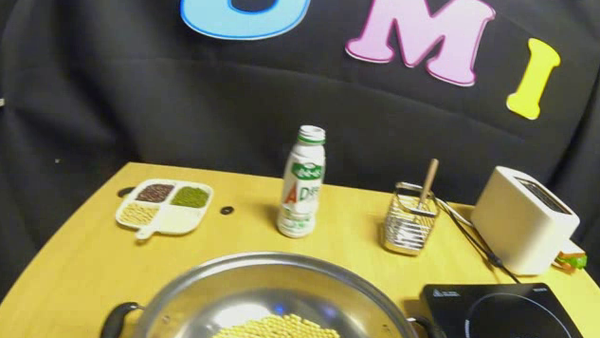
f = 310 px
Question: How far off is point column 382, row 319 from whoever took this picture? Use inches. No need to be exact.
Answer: 11 in

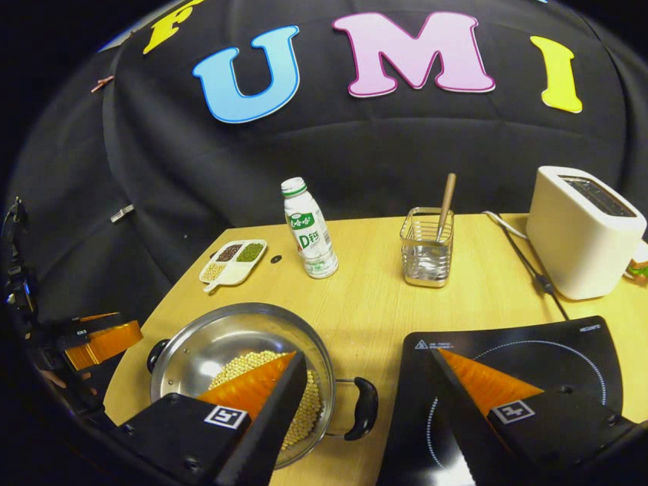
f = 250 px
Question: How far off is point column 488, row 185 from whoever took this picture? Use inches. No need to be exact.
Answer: 22 in

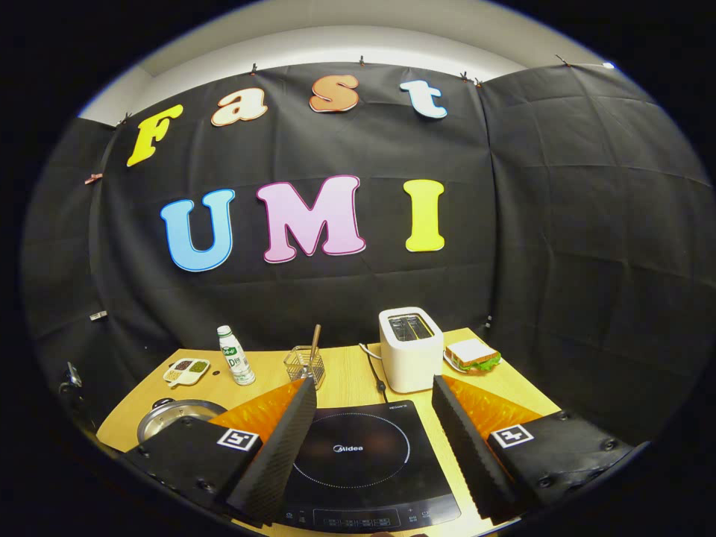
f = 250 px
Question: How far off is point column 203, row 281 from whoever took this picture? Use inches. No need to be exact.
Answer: 31 in

